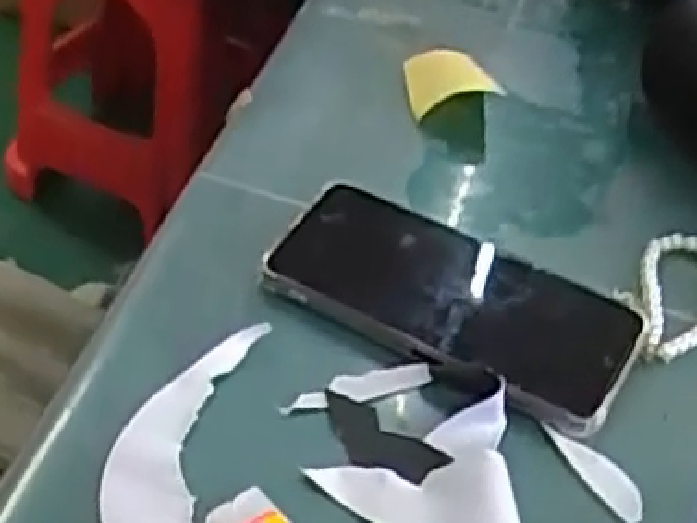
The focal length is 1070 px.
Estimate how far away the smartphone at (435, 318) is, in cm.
48.8
